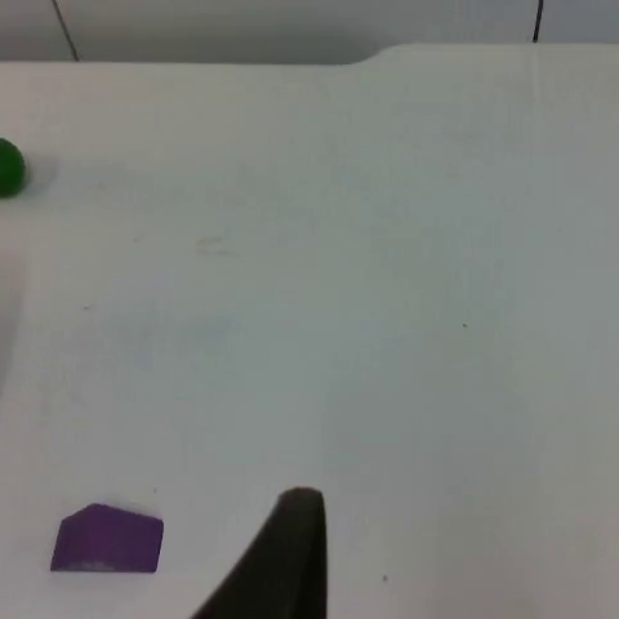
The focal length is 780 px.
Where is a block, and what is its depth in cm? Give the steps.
Position in the image: (106, 538)
Endpoints: (57, 536), (160, 541)
Size in pixels = sqrt((160 - 57)**2 + (541 - 536)**2) = 103 px
Real size ~ 5.7 cm
Depth = focal length * real size / size in pixels = 780 * 5.7 / 103 = 43.2 cm
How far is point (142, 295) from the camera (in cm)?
53.2
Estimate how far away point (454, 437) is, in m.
0.463
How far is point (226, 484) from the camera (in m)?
0.453
